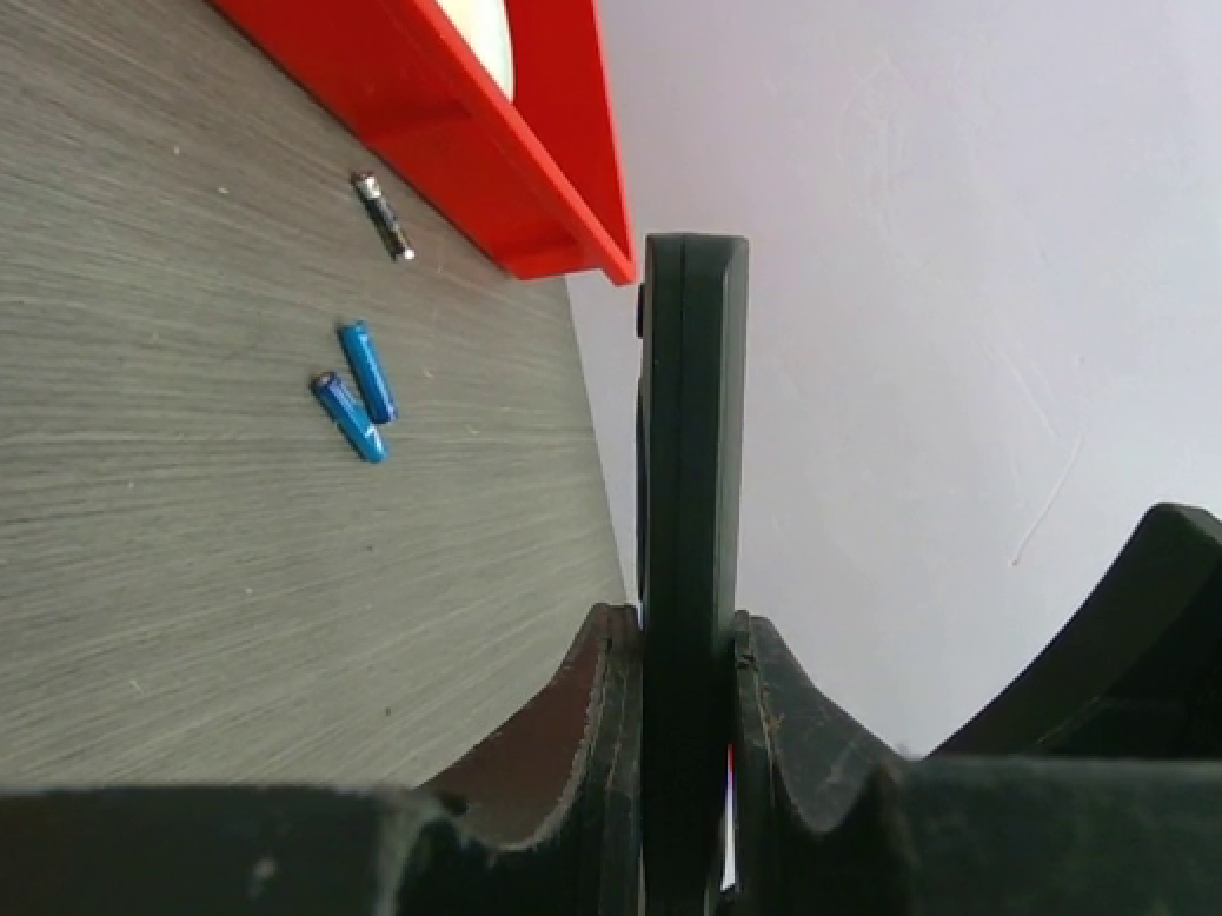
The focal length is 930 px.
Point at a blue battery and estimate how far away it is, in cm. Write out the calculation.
Location: (359, 342)
Edges: (350, 325), (388, 422)
Size in the image = √((388 − 350)² + (422 − 325)²) = 104 px
Actual size ≈ 4.1 cm
Depth = focal length × actual size ÷ size in the image = 930 × 4.1 ÷ 104 = 36.7 cm
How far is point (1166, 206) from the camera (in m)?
0.695
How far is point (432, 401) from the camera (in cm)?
44.9
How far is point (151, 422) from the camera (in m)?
0.265
